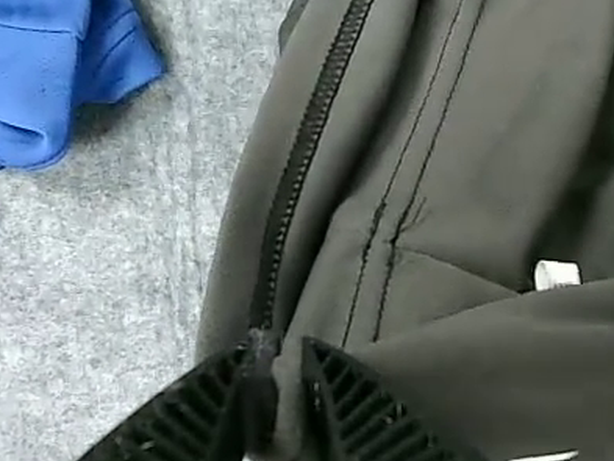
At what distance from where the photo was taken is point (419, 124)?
8.10 inches

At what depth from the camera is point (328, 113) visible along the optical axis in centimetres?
19.3

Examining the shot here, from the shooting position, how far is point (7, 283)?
28.8 cm

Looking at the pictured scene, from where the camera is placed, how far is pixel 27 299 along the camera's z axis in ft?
0.943

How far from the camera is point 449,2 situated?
0.677 feet

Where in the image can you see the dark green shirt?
(536, 185)

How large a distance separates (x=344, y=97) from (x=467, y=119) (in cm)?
3.8

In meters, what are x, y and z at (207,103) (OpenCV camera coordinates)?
(-0.038, -0.048, 0.269)

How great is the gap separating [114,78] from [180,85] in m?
0.025

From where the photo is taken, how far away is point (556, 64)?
0.667ft

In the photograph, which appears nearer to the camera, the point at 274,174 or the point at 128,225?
the point at 274,174

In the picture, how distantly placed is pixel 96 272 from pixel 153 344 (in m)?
0.036

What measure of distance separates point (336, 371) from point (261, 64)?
0.537ft

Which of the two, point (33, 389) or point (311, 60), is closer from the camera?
point (311, 60)

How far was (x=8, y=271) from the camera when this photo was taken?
28.8cm

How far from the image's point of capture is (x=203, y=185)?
0.272 m

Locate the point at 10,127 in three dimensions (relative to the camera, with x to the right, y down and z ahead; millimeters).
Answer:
(-104, -36, 251)
